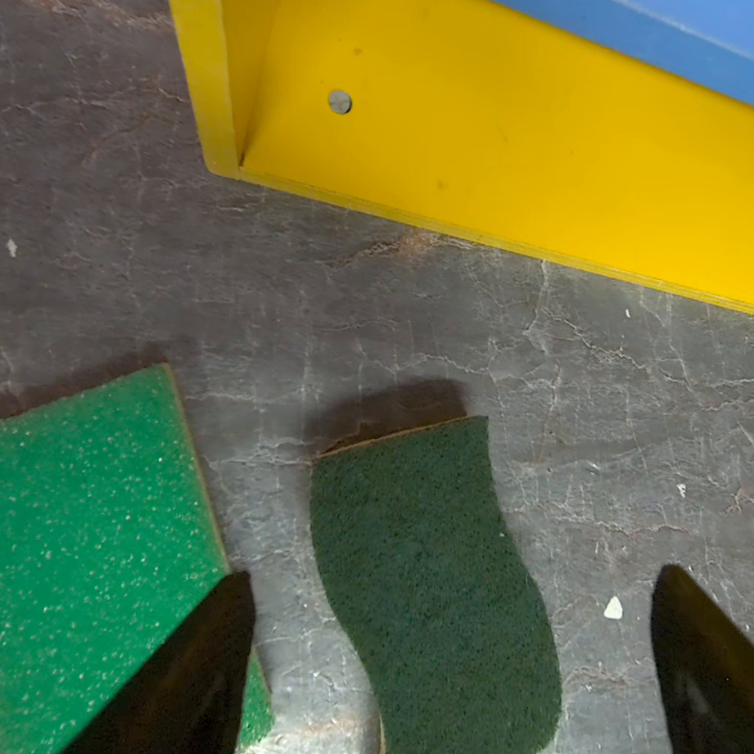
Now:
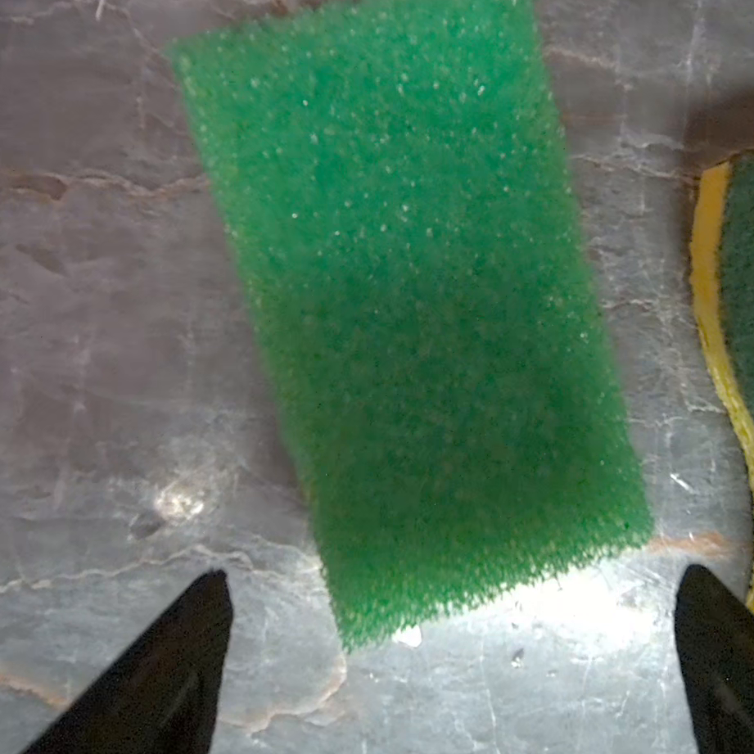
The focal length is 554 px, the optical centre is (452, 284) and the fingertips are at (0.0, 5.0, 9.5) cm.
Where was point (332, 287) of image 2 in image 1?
[24, 597]
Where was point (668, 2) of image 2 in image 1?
[286, 355]
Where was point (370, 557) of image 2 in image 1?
out of view
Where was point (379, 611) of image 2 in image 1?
out of view
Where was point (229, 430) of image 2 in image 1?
out of view
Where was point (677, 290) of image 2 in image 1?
[306, 538]
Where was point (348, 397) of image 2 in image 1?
[34, 674]
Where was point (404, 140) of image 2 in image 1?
[80, 489]
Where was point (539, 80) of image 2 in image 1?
[175, 437]
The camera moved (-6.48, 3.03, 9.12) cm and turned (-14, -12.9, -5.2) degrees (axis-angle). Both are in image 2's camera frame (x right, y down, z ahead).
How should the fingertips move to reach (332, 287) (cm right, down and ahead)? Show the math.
Same point in image 1: (24, 597)
Lens distortion: small
Corrected for the turn = (24, 597) rotated by (14, 12.9, 5.2) degrees = (207, 385)
Shift in x = 207 − 332 = -125 px
Pixels from centre = 207 − 452 = -245 px
Depth = (focal length × move right − pixels from centre × move ahead) / shift = (554 × (-6.48) − (-245) × 9.12) / (-125) = (-3589.92 − (-2234.4)) / (-125) = -1355.52 / (-125) = 10.8 cm
Right of the camera = (x − centre x) × depth / focal length = (332 − 452) × 10.8 / 554 = -2.3 cm
Down from the camera = (y − centre y) × depth / focal length = (287 − 284) × 10.8 / 554 = 0.1 cm
Offset = (right, down, depth) − fingertips = (-2.3, 0.1, 10.8) − (0.0, 5.0, 9.5) = (-2.3, -4.9, 1.3) cm
Between the fingers? no
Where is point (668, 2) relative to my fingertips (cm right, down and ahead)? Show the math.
Same point in image 1: (286, 355)
Lens distortion: small
Corrected for the turn = (286, 355) rotated by (14, 12.9, 5.2) degrees = (416, 209)
Shift in x = 416 − 668 = -252 px
Pixels from centre = 416 − 452 = -36 px
Depth = (focal length × move right − pixels from centre × move ahead) / shift = (554 × (-6.48) − (-36) × 9.12) / (-252) = (-3589.92 − (-328.32)) / (-252) = -3261.6 / (-252) = 12.9 cm
Right of the camera ≈ 5.0 cm
Down from the camera ≈ -6.2 cm
Offset = (right, down, depth) − fingertips = (5.0, -6.2, 12.9) − (0.0, 5.0, 9.5) = (5.0, -11.2, 3.4) cm
Between the fingers? no
